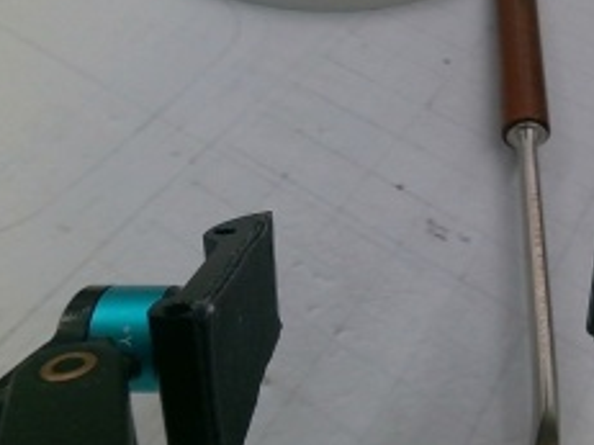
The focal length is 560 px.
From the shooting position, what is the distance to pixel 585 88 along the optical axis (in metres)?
0.22

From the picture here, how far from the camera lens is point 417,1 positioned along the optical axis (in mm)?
249

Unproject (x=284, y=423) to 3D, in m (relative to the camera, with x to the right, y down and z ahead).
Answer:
(-0.003, 0.054, 0.153)

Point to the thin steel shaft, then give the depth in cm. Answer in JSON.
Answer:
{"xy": [531, 266], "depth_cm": 17.2}

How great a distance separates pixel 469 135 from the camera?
206mm

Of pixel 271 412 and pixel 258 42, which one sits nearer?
pixel 271 412

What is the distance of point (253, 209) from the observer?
19.2 cm

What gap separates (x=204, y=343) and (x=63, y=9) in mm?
224

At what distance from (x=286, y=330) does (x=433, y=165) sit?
80mm

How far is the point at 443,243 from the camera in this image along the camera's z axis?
0.18 m

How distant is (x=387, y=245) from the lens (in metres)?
0.18

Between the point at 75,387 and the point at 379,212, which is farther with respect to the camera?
the point at 379,212

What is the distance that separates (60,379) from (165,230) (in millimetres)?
121

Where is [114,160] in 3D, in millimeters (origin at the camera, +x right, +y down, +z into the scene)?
(-63, -22, 206)

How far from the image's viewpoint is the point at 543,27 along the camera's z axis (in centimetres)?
23.9

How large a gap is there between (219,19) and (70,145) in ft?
0.28

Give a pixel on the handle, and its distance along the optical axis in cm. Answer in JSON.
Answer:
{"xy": [518, 34], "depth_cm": 21.2}

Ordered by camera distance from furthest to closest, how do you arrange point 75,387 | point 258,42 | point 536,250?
point 258,42 > point 536,250 > point 75,387

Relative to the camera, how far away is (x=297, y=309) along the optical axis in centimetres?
17.1
